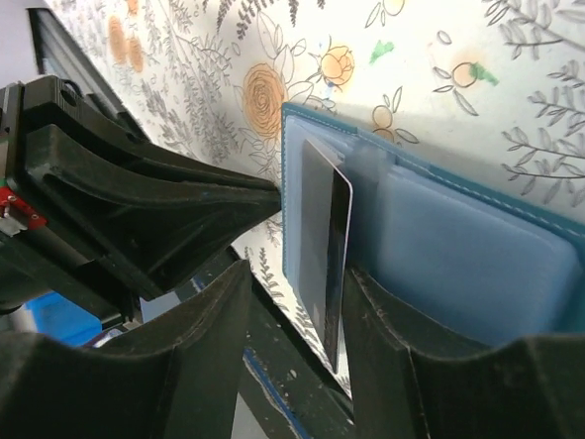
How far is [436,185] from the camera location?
124mm

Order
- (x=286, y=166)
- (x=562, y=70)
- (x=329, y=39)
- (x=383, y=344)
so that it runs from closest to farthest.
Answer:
(x=383, y=344) → (x=562, y=70) → (x=329, y=39) → (x=286, y=166)

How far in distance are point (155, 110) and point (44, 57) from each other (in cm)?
39.5

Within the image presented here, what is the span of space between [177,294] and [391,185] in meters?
0.32

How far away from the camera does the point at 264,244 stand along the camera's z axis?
0.25 meters

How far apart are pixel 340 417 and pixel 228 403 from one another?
0.17 meters

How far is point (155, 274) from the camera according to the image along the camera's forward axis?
0.19m

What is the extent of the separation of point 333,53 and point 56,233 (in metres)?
0.13

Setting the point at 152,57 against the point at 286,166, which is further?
the point at 152,57

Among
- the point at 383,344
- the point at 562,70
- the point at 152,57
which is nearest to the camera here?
the point at 383,344

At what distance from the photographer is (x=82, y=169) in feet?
0.46

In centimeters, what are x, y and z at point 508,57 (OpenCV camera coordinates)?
(6.6, -4.9, 11.7)

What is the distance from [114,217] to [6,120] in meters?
0.05

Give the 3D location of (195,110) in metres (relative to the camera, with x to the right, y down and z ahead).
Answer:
(-0.068, -0.076, 0.273)

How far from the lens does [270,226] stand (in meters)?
0.24

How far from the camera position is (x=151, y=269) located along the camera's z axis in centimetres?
18.6

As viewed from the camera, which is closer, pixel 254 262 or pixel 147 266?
pixel 147 266

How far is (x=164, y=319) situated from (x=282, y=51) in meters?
0.15

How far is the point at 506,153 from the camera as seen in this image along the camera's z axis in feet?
0.41

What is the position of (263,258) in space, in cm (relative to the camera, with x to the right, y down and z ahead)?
(-1.9, 2.5, 25.6)

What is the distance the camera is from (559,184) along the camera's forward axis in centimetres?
11.5

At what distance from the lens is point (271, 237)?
0.24 m
